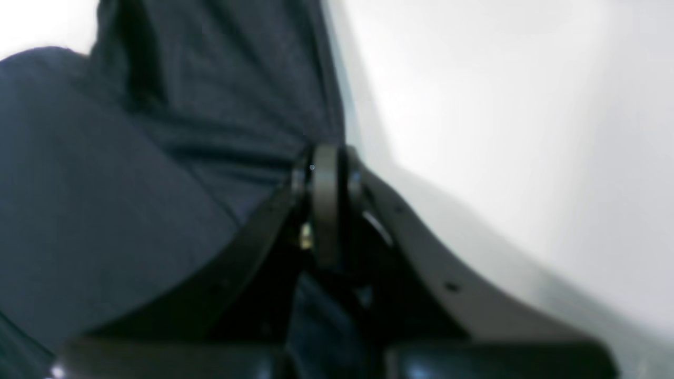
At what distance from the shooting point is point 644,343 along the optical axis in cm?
8.6

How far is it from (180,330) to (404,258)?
0.151ft

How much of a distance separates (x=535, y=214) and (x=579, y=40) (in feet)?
0.183

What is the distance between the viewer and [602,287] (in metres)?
0.089

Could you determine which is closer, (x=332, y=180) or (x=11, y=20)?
(x=332, y=180)

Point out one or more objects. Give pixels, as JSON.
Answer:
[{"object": "T-shirt", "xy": [132, 184]}]

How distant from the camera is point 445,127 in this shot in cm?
10.3

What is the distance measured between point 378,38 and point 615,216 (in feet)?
0.325

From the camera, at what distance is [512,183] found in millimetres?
97

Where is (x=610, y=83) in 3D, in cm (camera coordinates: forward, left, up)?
(8.6, -8.3, 3.2)

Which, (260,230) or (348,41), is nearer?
(260,230)

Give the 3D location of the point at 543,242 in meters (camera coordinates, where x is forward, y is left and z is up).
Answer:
(0.094, -0.068, -0.017)

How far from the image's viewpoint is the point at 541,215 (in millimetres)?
94

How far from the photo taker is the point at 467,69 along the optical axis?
0.100 metres

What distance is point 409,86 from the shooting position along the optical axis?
0.107 m

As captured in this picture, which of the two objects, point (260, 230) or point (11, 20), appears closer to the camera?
point (260, 230)

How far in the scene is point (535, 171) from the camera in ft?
0.309

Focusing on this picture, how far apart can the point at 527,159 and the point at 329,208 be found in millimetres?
67
